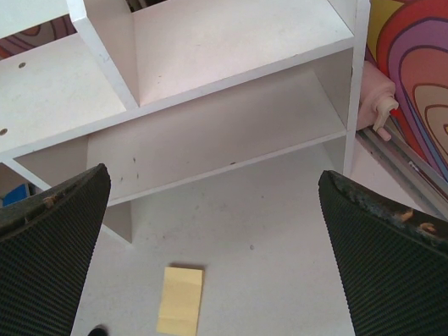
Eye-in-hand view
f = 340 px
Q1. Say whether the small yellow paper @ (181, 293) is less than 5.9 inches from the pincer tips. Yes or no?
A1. no

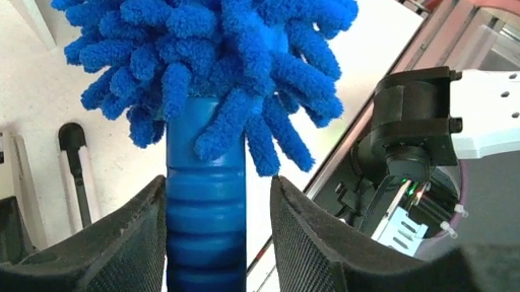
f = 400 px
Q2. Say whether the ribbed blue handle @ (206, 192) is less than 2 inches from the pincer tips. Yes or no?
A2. yes

